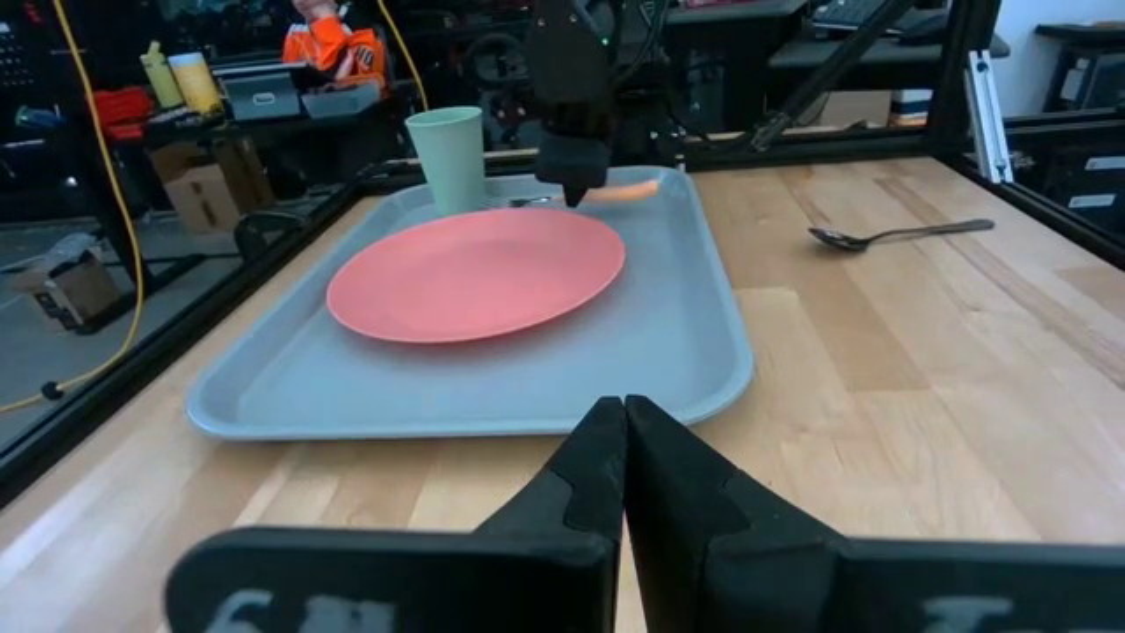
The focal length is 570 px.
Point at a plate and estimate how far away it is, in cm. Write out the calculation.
Location: (470, 278)
Endpoints: (328, 296), (625, 254)
Apparent size = √((625 - 328)² + (296 - 254)²) = 300 px
True size ≈ 23.9 cm
Depth = focal length · true size / apparent size = 570 · 23.9 / 300 = 45.4 cm
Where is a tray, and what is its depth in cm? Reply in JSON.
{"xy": [306, 384], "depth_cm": 38.8}
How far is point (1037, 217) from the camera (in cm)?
51.3
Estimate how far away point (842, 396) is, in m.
0.328
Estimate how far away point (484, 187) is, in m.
0.658
